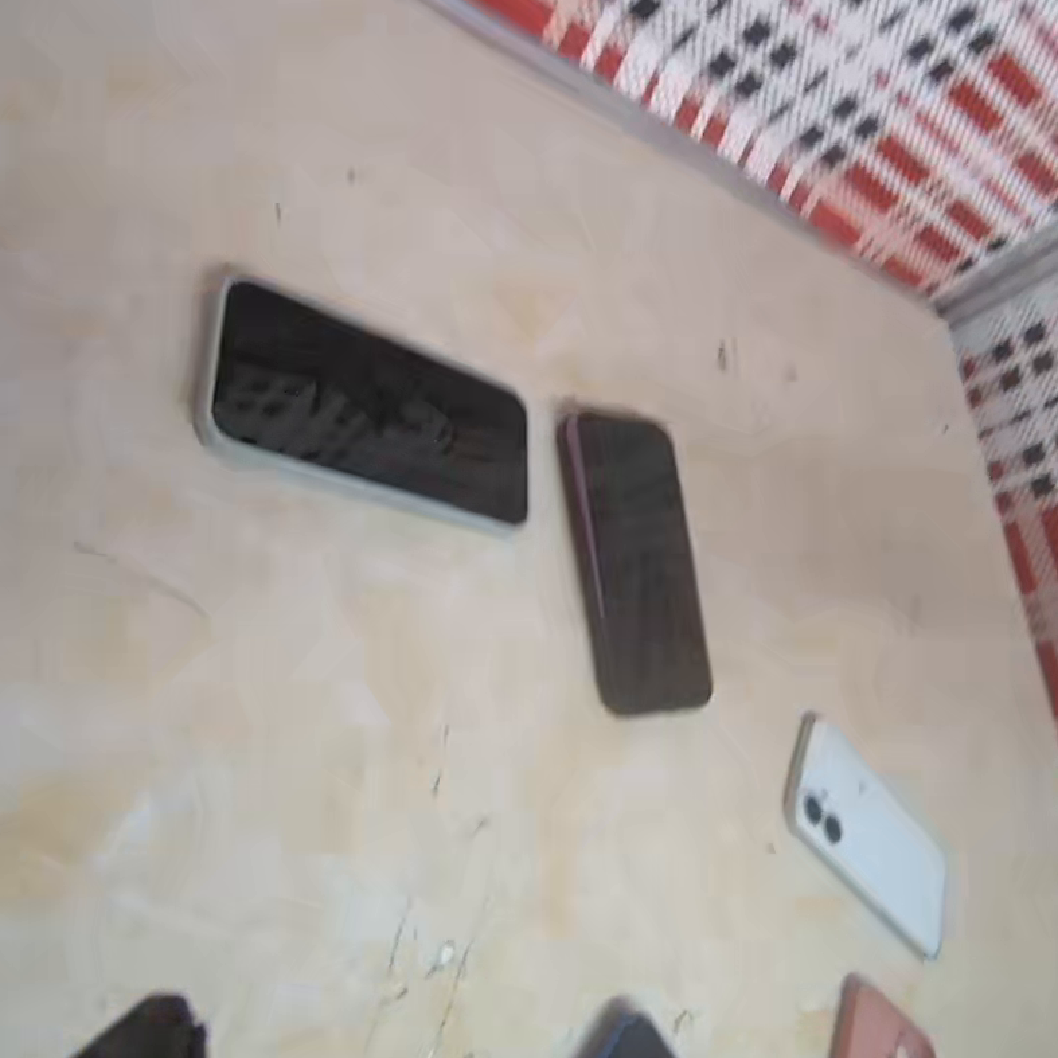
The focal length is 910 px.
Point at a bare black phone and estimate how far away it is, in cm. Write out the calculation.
Location: (617, 455)
Endpoints: (611, 415), (660, 711)
Size in pixels = sqrt((660 - 611)^2 + (711 - 415)^2) = 300 px
Real size: about 14.6 cm
Distance = focal length * real size / size in pixels = 910 * 14.6 / 300 = 44.3 cm
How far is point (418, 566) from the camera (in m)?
0.390
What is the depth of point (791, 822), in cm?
50.0
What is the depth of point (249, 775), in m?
0.317
